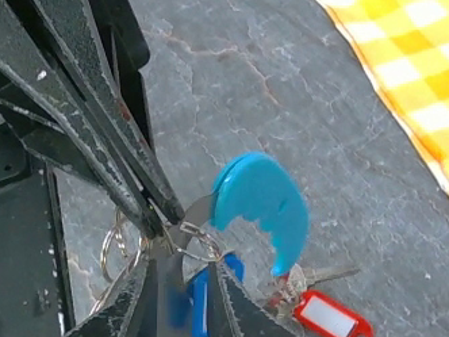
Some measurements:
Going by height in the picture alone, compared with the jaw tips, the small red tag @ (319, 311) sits lower.
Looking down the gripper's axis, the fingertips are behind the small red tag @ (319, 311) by 6.7cm.
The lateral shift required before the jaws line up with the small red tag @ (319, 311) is 7.7cm to the right.
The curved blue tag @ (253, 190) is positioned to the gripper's right.
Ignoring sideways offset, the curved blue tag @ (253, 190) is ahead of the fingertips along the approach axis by 4.2cm.
